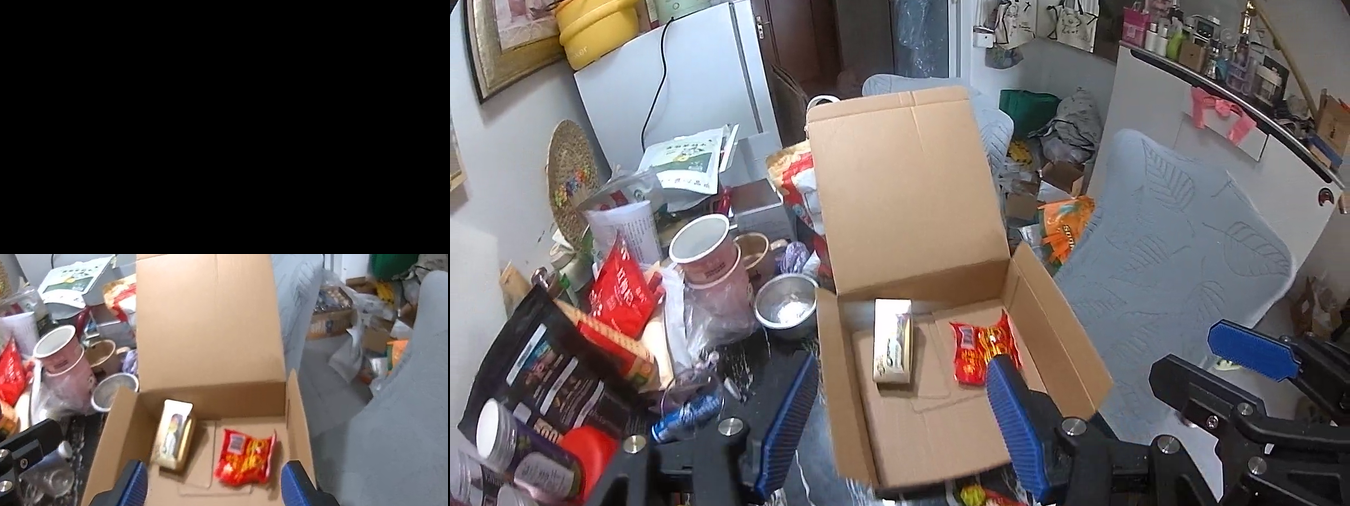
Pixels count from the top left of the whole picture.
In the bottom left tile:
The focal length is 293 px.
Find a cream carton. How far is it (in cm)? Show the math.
Location: (172, 436)
Edge pixels: (166, 469), (183, 401)
Size in the image = √((183 - 166)² + (469 - 401)²) = 70 px
Real size ≈ 10.5 cm
Distance from the camera = focal length · real size / size in the image = 293 · 10.5 / 70 = 44.0 cm
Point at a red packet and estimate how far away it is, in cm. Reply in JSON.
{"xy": [244, 455], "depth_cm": 42.1}
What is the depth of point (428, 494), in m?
0.430
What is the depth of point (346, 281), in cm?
186.3
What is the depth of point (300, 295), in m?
0.505
